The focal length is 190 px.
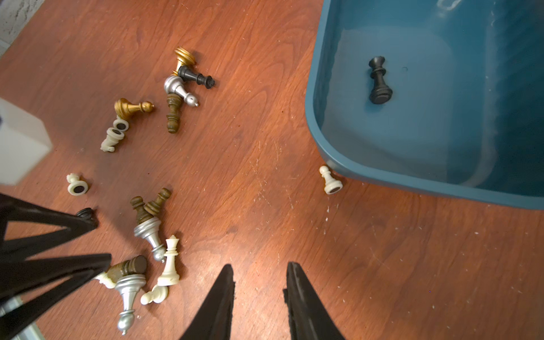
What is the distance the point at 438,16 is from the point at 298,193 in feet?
0.718

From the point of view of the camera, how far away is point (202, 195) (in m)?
0.202

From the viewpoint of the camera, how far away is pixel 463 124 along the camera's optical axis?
166mm

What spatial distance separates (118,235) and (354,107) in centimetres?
28.1

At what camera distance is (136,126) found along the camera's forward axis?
238 millimetres

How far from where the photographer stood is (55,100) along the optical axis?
0.904 feet

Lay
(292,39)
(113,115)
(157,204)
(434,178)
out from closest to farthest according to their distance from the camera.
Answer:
(434,178) < (157,204) < (292,39) < (113,115)

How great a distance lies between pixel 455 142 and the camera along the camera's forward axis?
0.164 m

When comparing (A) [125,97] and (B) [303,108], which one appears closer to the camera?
(B) [303,108]

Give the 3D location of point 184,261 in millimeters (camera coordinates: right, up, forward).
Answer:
(-80, -87, 191)

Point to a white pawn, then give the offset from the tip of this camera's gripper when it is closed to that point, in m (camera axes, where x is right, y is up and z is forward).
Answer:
[330,182], offset (0.058, 0.039, 0.074)

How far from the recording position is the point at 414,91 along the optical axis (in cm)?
18.0

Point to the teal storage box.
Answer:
(326, 140)

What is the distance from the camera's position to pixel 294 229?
6.95 inches

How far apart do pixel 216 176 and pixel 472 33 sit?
0.281 metres

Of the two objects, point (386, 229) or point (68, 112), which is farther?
point (68, 112)

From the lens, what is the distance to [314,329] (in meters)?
0.058

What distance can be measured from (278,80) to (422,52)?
5.61 inches

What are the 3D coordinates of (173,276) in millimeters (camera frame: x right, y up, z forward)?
(-86, -95, 180)
